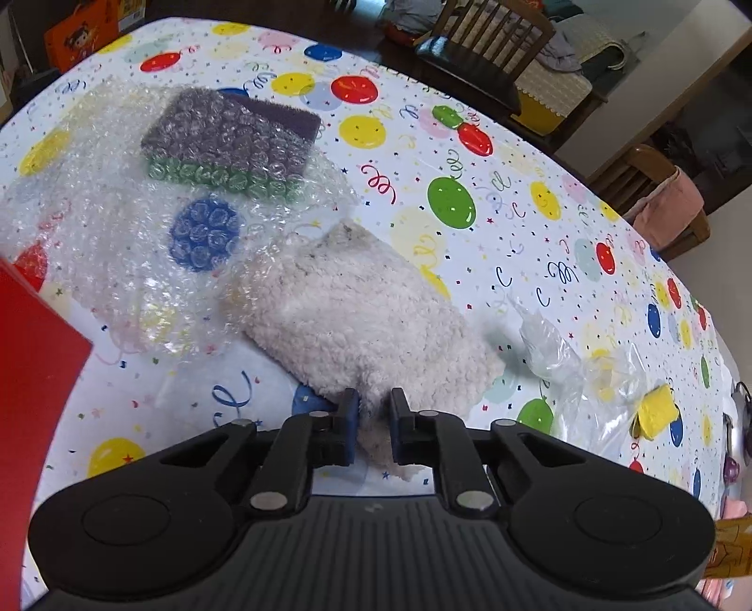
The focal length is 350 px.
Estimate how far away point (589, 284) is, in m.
0.289
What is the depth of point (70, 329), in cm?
13.9
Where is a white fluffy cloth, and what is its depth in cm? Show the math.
Position in the image: (357, 320)
Opposite edges: (312, 388), (423, 278)
Apparent span = √((423 - 312)² + (388 - 278)²) = 156 px
Real span ≈ 8.2 cm
Distance = focal length · real span / apparent span = 350 · 8.2 / 156 = 18.4 cm
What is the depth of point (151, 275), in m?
0.168
